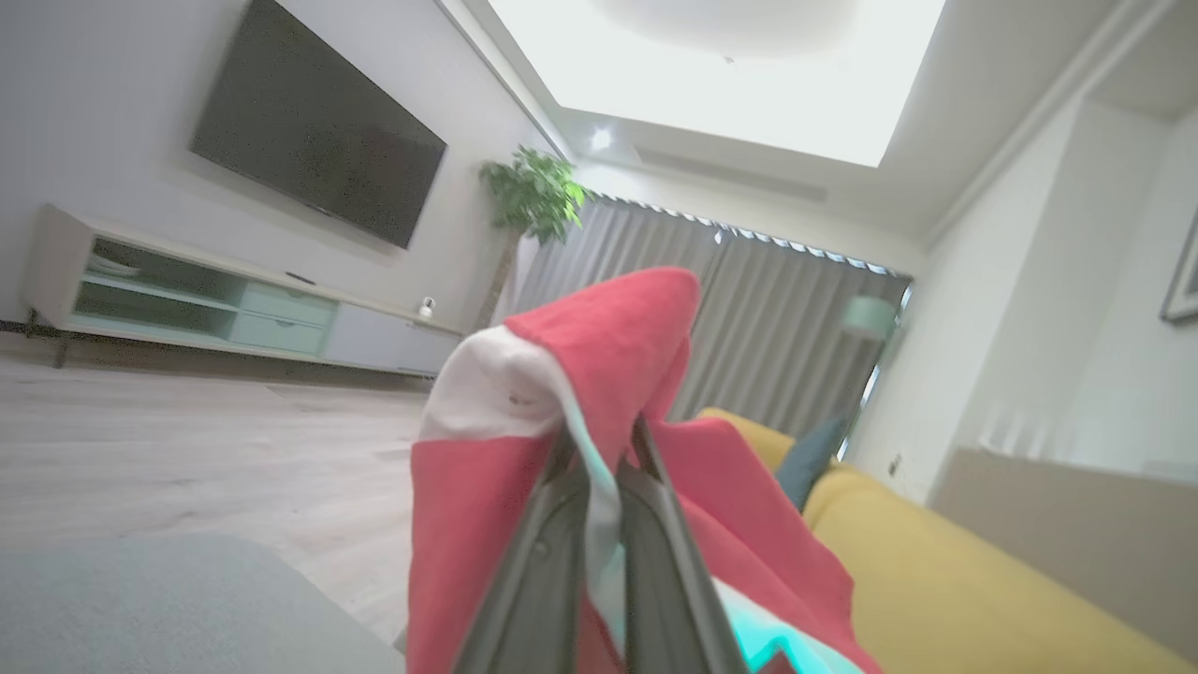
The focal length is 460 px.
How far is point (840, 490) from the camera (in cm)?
149.9
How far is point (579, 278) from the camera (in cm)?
415.3
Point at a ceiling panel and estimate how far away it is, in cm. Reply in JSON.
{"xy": [729, 65], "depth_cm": 230.6}
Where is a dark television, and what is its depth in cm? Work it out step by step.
Pixel: (318, 159)
Opposite edges: (218, 70), (437, 172)
Size in pixels = √((437 - 218)² + (172 - 70)²) = 242 px
Physical size ≈ 117.1 cm
Distance = focal length · physical size / size in pixels = 460 · 117.1 / 242 = 222.6 cm
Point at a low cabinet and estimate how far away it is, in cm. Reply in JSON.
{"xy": [187, 309], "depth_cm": 187.1}
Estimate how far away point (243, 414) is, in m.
1.759
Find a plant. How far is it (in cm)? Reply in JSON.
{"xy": [533, 197], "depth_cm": 346.7}
